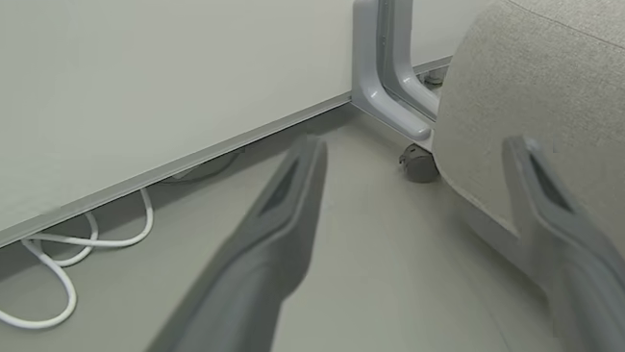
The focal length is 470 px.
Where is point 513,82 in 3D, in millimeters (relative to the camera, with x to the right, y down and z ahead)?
(183, -84, 398)

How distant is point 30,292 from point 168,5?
352 millimetres

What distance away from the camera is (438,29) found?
0.807 m

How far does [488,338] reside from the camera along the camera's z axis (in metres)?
0.512

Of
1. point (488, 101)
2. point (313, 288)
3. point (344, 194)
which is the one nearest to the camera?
point (488, 101)

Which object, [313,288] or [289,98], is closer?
[313,288]

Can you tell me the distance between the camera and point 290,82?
0.684m

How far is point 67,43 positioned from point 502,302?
1.759ft

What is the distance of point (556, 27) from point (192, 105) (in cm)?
43.5

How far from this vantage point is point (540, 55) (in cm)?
37.3

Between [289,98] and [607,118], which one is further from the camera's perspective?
[289,98]

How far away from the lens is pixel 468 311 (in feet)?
1.769

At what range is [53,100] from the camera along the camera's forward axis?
1.722ft

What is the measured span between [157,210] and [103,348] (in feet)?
0.630

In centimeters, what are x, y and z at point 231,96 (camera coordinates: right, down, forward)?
(-10.2, -10.4, 64.1)

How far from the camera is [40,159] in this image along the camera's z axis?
21.74 inches

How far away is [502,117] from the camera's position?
1.385 feet

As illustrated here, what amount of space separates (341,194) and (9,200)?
0.373 meters

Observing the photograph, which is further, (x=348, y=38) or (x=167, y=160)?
(x=348, y=38)

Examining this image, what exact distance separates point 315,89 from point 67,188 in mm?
327

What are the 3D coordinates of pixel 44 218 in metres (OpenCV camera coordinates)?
(-0.284, 0.043, 0.593)

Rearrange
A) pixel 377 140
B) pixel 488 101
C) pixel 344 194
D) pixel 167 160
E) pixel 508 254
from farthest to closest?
1. pixel 377 140
2. pixel 344 194
3. pixel 167 160
4. pixel 508 254
5. pixel 488 101

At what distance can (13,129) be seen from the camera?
0.521m
